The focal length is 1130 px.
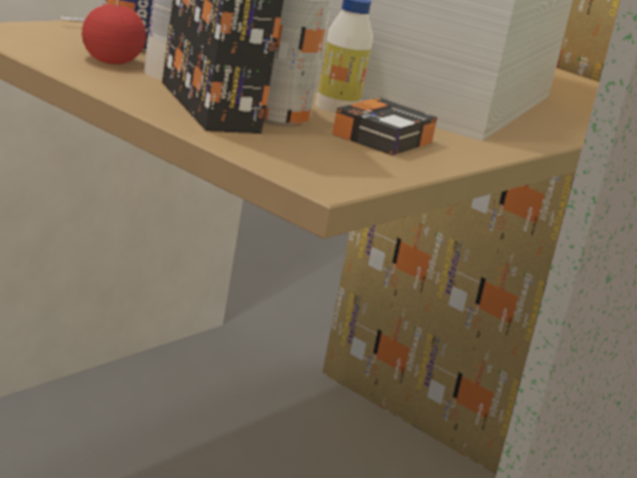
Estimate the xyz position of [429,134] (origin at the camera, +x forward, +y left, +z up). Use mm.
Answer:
(1129, -111, 105)

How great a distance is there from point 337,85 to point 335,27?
0.06 meters

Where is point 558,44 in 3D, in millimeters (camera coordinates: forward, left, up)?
(1396, -301, 244)

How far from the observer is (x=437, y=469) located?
1.87 metres

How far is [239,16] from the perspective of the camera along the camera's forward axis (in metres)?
1.01

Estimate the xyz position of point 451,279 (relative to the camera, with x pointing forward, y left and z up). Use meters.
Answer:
(1.869, -0.222, -0.067)

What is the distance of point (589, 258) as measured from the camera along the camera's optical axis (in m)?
0.77

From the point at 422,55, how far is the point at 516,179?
6.62 inches

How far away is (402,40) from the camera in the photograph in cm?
118.9

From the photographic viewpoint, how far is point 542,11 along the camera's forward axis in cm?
125.6

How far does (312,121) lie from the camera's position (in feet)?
3.73

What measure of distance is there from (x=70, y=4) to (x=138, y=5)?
0.45 meters

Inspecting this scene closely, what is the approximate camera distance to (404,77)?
1.20m

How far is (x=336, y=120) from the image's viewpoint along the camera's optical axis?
3.608 ft

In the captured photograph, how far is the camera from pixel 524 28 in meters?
1.21
